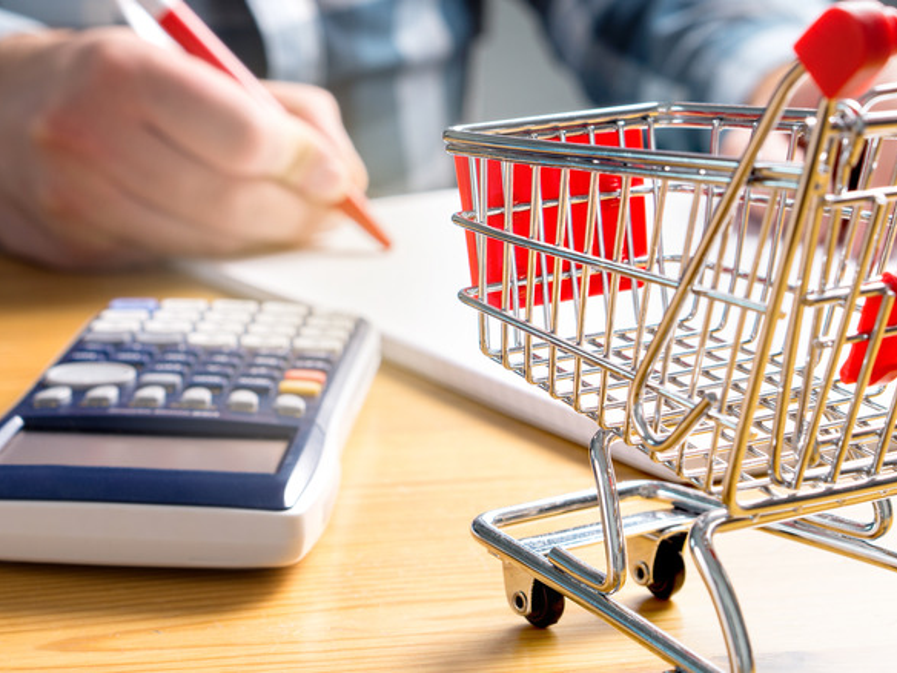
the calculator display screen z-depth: 0.34m
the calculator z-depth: 0.35m
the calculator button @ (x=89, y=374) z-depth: 0.37m
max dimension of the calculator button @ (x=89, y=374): 0.02m
